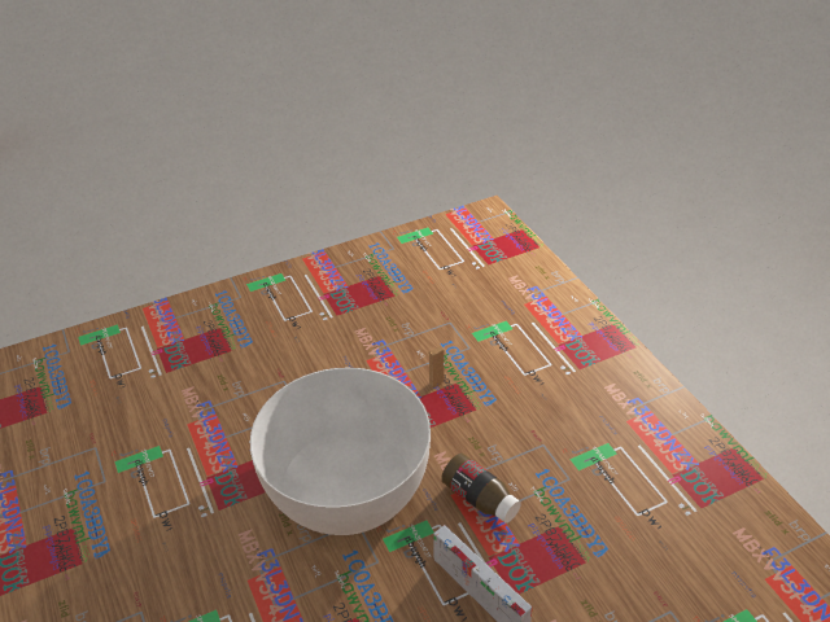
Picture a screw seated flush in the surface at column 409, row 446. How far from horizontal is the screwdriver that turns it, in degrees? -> approx. 27°
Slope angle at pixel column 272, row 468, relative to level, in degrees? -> approx. 65°
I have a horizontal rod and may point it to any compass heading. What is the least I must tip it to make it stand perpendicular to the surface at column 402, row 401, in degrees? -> approx. 7°
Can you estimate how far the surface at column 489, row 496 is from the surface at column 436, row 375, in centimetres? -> approx. 22.0 centimeters
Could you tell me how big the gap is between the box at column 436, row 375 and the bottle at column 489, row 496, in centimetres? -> approx. 14.4 centimeters
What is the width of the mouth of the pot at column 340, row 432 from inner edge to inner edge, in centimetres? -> approx. 20.5 centimeters
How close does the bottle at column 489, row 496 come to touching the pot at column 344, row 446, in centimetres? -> approx. 2.3 centimeters
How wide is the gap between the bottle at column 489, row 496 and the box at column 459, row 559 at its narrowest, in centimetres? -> approx. 6.0 centimeters
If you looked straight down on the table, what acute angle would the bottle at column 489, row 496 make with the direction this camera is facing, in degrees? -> approx. 44°
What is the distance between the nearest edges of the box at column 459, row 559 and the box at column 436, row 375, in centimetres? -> approx. 25.6 centimeters
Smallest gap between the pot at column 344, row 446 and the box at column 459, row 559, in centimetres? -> approx. 5.2 centimeters
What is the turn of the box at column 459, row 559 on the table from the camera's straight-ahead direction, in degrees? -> approx. 40°
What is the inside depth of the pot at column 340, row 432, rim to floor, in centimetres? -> approx. 9.1 centimeters
